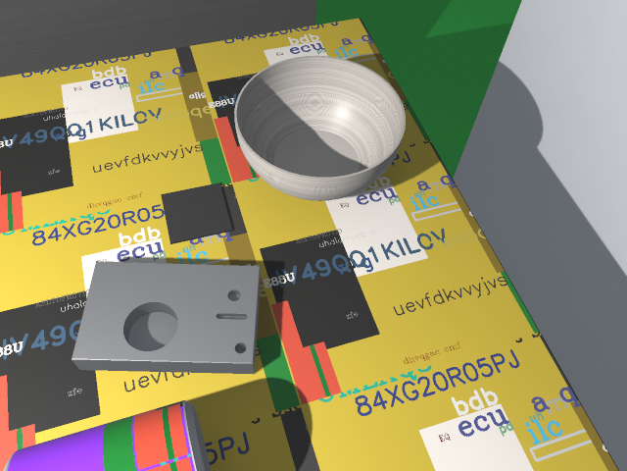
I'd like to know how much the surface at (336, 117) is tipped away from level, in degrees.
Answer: 46°.
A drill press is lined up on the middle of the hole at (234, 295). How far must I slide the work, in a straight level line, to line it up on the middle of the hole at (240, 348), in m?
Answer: 0.044 metres.
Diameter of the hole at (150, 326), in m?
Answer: 0.040 metres.
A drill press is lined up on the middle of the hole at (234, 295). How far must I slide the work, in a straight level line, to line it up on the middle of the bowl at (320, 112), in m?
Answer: 0.166 metres.
